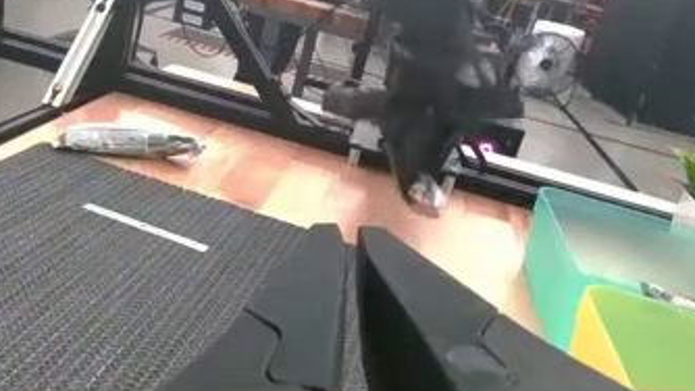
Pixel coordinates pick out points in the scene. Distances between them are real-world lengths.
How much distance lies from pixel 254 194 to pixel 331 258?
51.0cm

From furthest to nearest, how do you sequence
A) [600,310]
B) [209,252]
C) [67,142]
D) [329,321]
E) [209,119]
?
[209,119]
[67,142]
[209,252]
[600,310]
[329,321]

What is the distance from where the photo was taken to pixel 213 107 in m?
0.76

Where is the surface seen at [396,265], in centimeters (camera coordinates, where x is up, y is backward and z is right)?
(-0.9, -9.4, 0.6)

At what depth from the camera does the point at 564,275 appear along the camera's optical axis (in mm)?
496

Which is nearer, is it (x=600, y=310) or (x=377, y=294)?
(x=377, y=294)

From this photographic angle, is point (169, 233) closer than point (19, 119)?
Yes

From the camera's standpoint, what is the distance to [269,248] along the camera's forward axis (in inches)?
20.12

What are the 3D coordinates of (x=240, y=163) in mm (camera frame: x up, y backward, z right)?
(32, -659, -107)

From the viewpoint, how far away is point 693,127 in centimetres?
482.1

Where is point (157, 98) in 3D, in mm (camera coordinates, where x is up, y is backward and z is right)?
(112, -761, -221)

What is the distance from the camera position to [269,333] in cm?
7.2

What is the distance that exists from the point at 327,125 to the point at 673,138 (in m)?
4.67

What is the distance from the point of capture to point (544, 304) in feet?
1.72

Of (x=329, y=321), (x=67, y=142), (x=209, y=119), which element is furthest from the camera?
(x=209, y=119)

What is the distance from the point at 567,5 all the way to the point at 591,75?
20.93 inches

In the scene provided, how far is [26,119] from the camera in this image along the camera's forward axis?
2.028ft

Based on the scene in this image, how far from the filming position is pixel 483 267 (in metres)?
0.58

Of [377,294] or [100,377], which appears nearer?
[377,294]

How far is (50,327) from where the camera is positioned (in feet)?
1.18

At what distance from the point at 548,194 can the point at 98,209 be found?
383mm

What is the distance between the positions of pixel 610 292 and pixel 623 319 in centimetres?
2.0

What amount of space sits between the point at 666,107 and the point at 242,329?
5287mm
